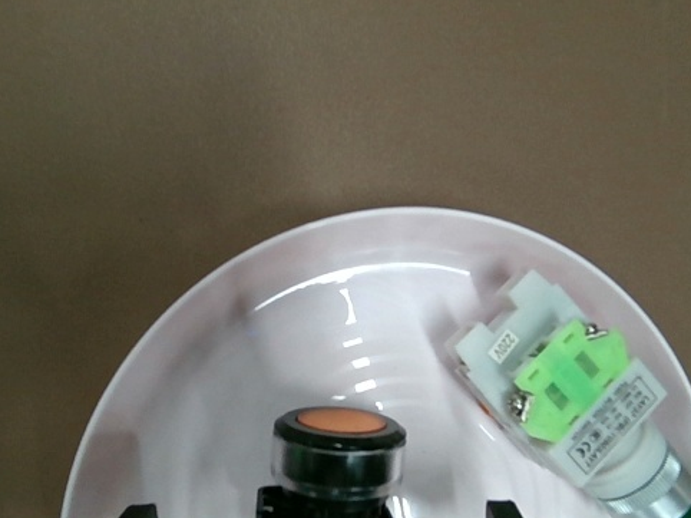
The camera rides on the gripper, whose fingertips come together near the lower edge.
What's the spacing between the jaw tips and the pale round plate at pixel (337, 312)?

Approximately 60 mm

